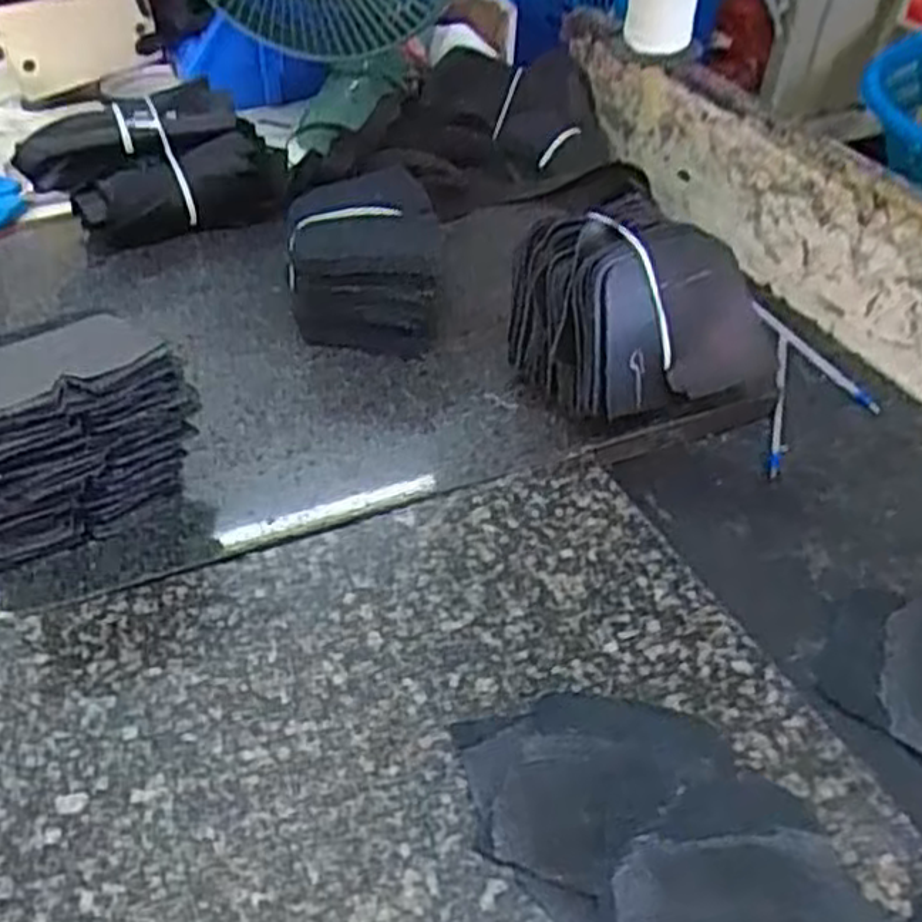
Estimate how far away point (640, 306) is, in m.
0.465
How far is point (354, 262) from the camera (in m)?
0.530
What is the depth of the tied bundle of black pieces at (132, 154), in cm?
66.5
